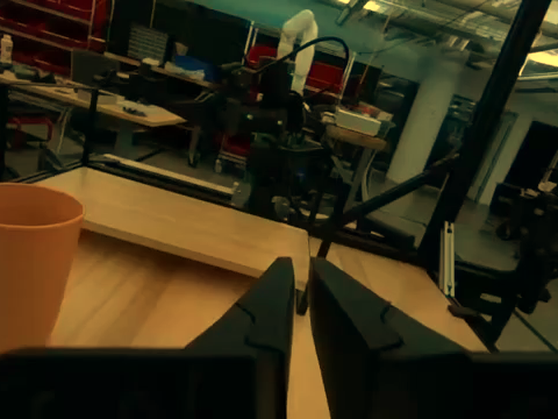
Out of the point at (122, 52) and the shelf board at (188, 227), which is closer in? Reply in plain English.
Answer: The closer one is the shelf board at (188, 227).
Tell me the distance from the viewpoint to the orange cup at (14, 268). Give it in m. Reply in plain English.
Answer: Maybe 0.26 metres.
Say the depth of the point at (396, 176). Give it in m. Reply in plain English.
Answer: Depth: 4.59 metres.
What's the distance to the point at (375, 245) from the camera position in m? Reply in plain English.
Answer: Maybe 0.80 metres.
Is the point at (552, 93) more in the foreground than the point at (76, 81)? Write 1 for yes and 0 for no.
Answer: 0
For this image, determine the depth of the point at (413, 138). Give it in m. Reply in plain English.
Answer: I'd say 4.44 metres.
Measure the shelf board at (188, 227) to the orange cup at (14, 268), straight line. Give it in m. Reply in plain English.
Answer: About 0.28 metres apart.
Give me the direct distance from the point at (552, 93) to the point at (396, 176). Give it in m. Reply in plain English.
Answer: ~1.91 metres
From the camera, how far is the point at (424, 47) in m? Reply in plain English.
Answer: The depth is 4.35 metres.
